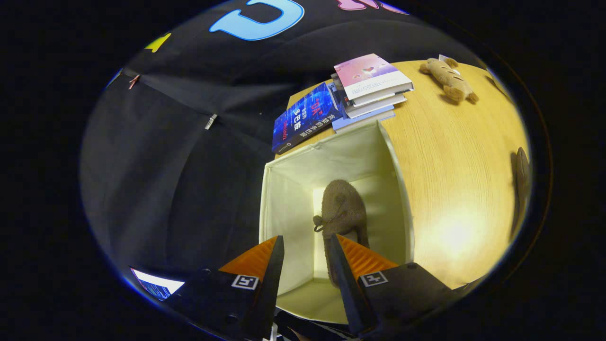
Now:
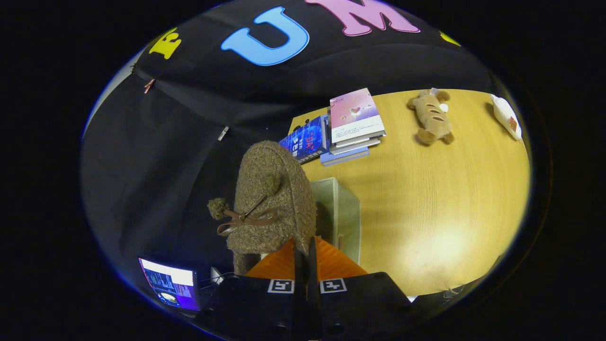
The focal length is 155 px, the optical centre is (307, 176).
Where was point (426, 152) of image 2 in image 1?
[458, 110]
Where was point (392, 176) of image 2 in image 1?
[430, 138]
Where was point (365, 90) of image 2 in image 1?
[373, 55]
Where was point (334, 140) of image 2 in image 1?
[351, 97]
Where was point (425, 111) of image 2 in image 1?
[443, 72]
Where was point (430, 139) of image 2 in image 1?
[459, 95]
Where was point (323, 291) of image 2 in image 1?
on the gripper
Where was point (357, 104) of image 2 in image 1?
[368, 65]
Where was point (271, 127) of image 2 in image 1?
[264, 112]
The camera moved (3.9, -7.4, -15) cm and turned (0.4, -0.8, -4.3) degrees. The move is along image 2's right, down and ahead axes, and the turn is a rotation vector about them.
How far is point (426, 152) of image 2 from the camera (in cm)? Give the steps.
Match in image 1: (458, 110)
Lens distortion: too large to triangulate
Depth ≈ 35.1 cm
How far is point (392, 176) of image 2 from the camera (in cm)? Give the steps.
Match in image 1: (430, 138)
Lens distortion: too large to triangulate
Depth ≈ 40.0 cm
